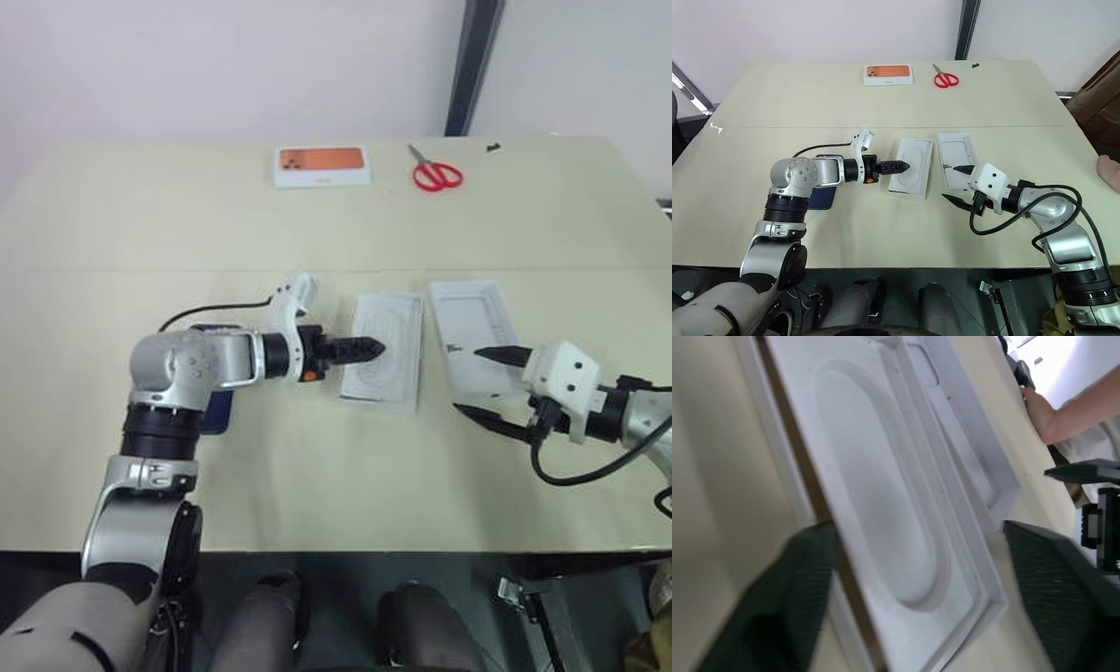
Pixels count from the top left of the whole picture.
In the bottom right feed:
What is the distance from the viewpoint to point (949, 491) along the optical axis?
0.179 m

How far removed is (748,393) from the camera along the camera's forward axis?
0.385 ft

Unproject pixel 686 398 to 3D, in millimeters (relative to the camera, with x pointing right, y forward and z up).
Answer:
(-79, 102, 40)

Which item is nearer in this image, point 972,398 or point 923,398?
point 923,398

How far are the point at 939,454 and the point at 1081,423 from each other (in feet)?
1.737

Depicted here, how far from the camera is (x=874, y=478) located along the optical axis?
14.2 cm

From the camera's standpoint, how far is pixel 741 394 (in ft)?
0.379

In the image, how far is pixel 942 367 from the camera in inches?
11.44

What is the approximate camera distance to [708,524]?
0.310ft

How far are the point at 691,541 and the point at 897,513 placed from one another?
0.090 m

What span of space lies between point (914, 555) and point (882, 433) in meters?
0.074

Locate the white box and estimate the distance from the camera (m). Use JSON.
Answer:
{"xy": [806, 511], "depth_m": 0.108}

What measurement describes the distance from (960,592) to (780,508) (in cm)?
10.5

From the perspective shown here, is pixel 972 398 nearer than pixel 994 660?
No

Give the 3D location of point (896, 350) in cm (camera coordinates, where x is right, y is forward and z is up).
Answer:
(-0.1, 19.5, 11.1)

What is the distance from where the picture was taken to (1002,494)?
0.301m

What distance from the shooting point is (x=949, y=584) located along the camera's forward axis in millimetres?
150

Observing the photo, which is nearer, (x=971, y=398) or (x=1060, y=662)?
(x=1060, y=662)
